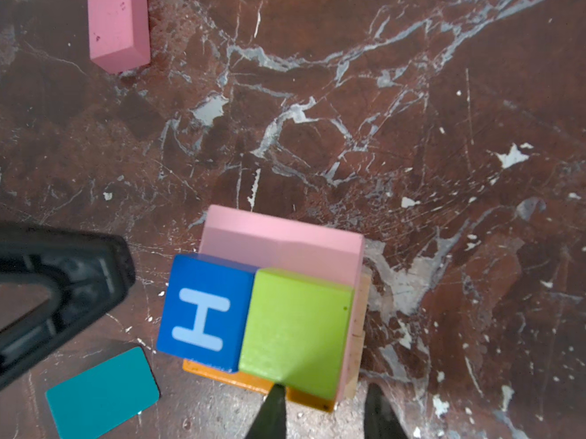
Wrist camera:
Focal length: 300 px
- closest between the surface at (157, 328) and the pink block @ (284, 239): pink block @ (284, 239)
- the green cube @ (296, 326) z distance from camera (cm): 8.9
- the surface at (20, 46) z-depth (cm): 22.3
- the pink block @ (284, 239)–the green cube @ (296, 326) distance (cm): 3.1
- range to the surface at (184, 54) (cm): 18.5
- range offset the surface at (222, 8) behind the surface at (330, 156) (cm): 2.8
